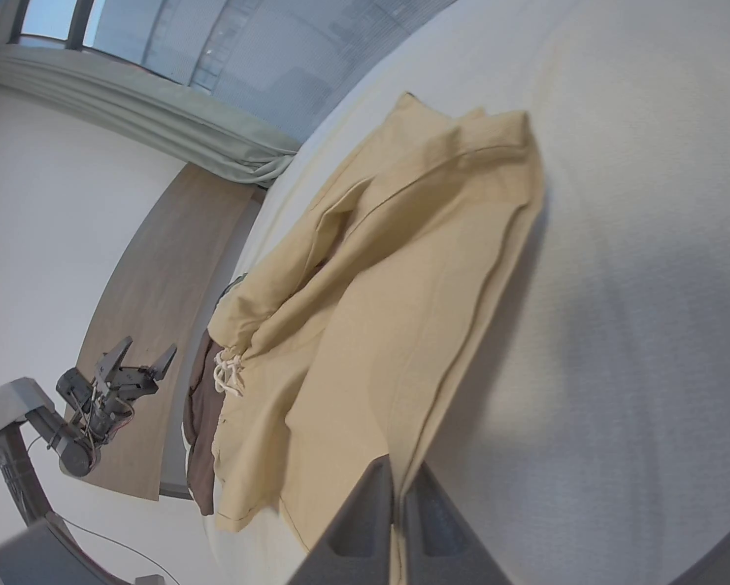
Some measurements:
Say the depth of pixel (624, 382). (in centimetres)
Depth: 4.2 cm.
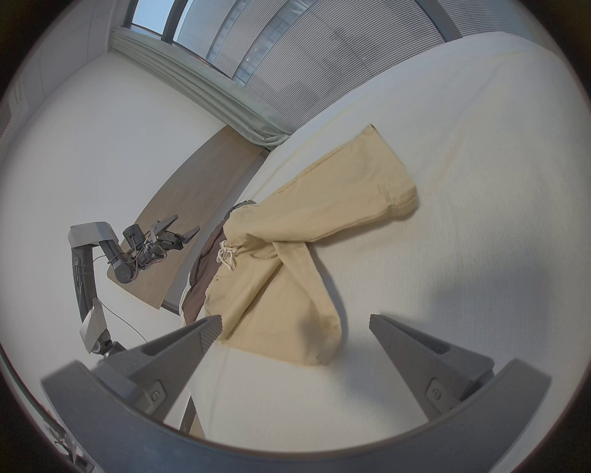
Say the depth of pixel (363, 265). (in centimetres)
Depth: 12.7 cm.
